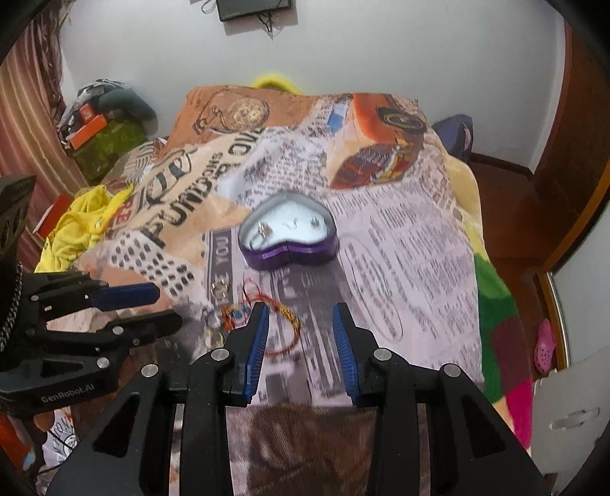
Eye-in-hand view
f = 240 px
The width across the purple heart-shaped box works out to 10.1 centimeters.
